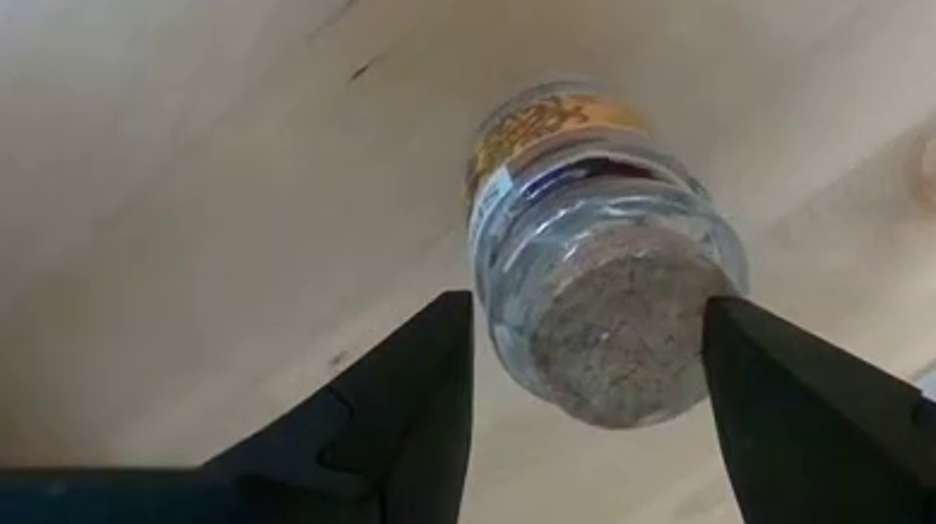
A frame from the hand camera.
(1) What tool-frame translation puts the tip on the small tan pot at <595, 243>?
Solution: 3 mm right, 14 mm up, 1 mm back.
